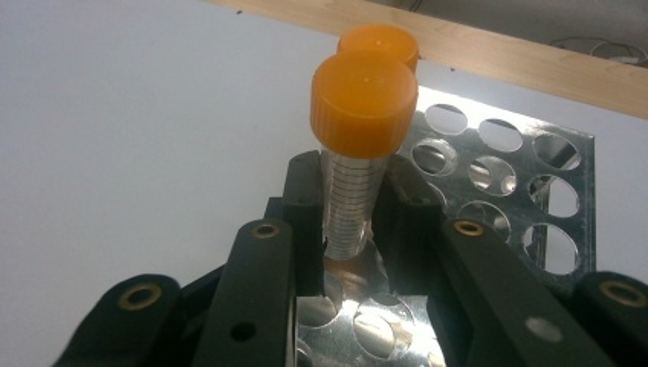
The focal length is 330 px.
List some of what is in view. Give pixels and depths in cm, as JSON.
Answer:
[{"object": "orange cap", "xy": [364, 106], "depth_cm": 6.2}, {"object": "metal rack", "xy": [528, 191], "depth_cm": 12.7}, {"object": "white tabletop", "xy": [138, 138], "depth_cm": 23.0}]

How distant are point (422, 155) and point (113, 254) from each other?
0.174 m

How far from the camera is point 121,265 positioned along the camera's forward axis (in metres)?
0.182

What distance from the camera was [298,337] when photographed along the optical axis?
100mm

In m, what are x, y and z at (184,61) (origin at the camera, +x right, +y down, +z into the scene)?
(-0.115, -0.100, 0.273)

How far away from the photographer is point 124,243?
7.44 inches

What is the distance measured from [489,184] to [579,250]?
37mm

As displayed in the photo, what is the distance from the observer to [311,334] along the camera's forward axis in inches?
3.95

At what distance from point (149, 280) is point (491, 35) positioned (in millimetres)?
378

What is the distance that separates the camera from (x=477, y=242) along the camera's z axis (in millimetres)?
68

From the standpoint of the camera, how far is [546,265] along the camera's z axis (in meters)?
0.112

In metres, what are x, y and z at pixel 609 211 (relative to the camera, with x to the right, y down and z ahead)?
(0.183, 0.018, 0.211)

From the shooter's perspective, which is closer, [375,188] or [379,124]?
[379,124]

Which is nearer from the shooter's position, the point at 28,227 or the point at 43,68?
the point at 28,227

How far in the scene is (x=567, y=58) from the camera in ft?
1.042

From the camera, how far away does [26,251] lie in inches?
7.30

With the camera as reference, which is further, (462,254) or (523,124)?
(523,124)

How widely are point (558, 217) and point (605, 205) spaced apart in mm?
133
